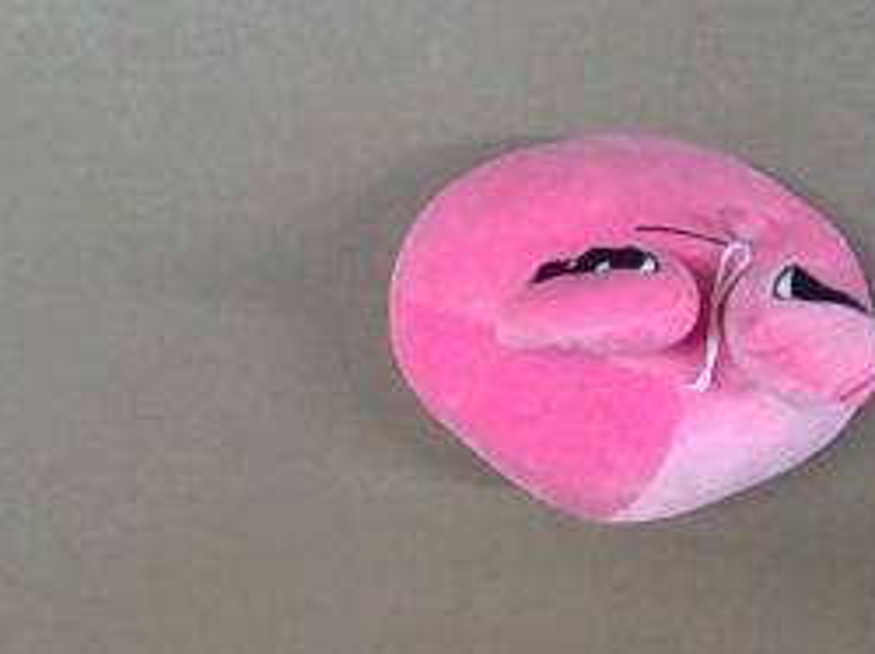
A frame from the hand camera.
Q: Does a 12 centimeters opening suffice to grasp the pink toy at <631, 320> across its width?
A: no
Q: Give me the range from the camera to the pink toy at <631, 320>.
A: around 406 millimeters
